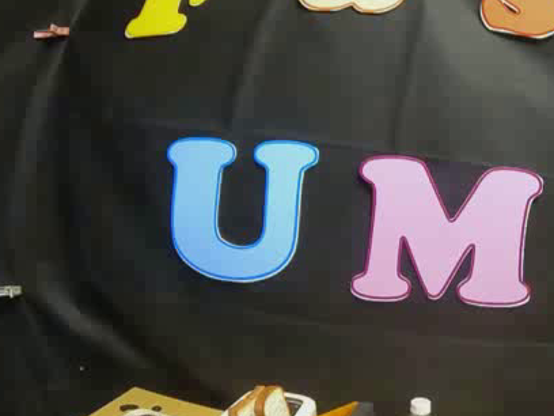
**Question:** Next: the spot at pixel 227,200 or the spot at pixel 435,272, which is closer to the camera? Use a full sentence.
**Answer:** Between the spot at pixel 227,200 and the spot at pixel 435,272, the one more in the foreground is the spot at pixel 435,272.

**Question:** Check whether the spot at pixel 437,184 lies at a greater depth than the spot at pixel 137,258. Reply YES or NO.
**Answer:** NO

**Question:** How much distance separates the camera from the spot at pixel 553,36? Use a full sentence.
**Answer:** In camera coordinates, the spot at pixel 553,36 has a depth of 0.728m.

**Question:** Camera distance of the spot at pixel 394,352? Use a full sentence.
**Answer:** Measured from the camera, the spot at pixel 394,352 is 0.827m away.

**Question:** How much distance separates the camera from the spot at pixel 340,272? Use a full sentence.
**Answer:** From the lens, the spot at pixel 340,272 is about 0.861m away.

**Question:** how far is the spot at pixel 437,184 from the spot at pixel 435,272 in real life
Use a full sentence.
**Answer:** Measured point to point, the spot at pixel 435,272 and the spot at pixel 437,184 are 0.195m apart.

